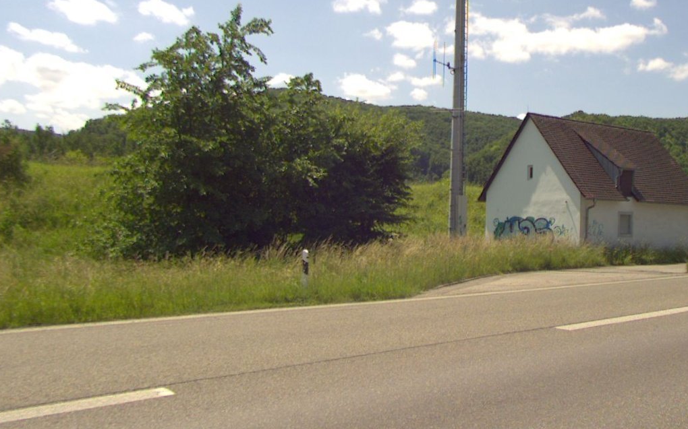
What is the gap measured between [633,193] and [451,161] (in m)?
10.3

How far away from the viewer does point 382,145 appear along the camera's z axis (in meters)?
25.4

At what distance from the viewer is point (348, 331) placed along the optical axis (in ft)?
30.5

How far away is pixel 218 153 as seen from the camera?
22256 mm

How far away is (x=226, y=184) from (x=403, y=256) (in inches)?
257

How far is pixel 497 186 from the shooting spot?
35.5 m

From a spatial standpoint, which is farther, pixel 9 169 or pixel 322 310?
pixel 9 169

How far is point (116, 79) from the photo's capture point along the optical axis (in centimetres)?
2264

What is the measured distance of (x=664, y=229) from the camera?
33530 mm

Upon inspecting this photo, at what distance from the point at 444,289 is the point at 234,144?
10898mm

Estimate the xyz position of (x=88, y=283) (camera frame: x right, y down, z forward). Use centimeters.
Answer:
(-472, 125, 1299)

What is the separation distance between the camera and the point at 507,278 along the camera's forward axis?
63.8ft

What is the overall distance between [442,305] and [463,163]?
56.7ft

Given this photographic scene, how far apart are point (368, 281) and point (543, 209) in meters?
20.0

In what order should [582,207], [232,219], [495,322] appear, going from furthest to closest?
[582,207] > [232,219] > [495,322]

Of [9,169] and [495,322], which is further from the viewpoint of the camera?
[9,169]

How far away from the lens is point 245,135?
22.3 metres

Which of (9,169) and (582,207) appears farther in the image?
(582,207)

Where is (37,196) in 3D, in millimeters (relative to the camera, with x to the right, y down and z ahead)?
(-11475, -617, 26493)

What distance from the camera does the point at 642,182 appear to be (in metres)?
32.8

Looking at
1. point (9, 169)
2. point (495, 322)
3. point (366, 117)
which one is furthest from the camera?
point (9, 169)

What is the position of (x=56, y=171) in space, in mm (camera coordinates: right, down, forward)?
(-11727, -1691, 28852)

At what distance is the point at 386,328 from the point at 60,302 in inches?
217
